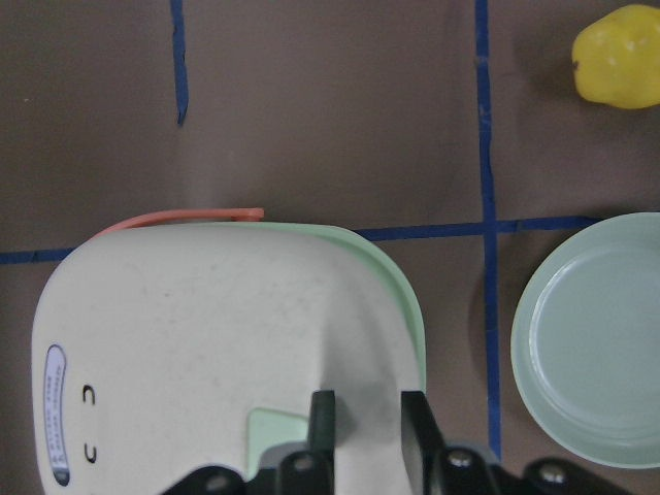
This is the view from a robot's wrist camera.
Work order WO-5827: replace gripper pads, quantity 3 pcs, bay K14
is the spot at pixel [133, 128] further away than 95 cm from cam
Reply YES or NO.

NO.

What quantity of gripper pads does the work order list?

3 pcs

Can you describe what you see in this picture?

Black gripper fingers are over a large white rounded object with a simple face on it, with a pale green round dish and a yellow pepper-like object nearby on a brown surface marked with blue tape.

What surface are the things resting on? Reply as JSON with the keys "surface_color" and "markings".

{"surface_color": "brown", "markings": "strips of blue tape"}

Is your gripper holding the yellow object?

No, the yellow object is lying on the surface away from your gripper.

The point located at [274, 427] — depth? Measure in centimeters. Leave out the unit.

18.0

